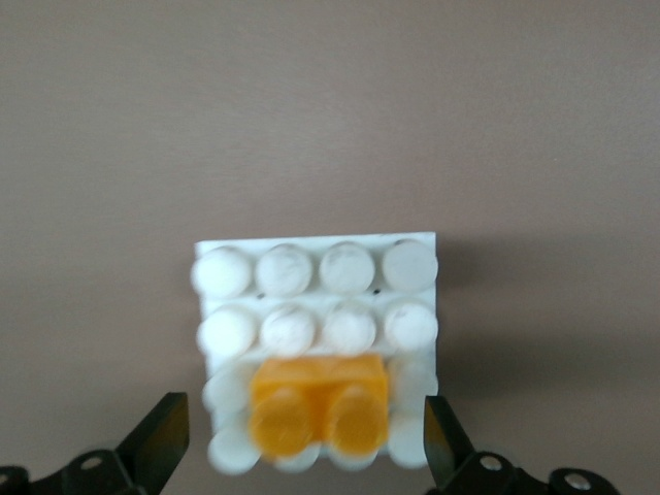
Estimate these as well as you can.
(1) Is distance camera to the spot at pixel column 501, row 140 smaller than 10 centimetres? Answer yes or no.
Solution: no
(2) Can you see the yellow block? Answer yes or no.
Solution: yes
(3) What's the distance between the spot at pixel column 507, row 422 and the spot at pixel column 244, row 221 in centimeters?
Solution: I get 19.1 centimetres.
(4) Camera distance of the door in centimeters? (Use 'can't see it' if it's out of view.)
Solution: can't see it
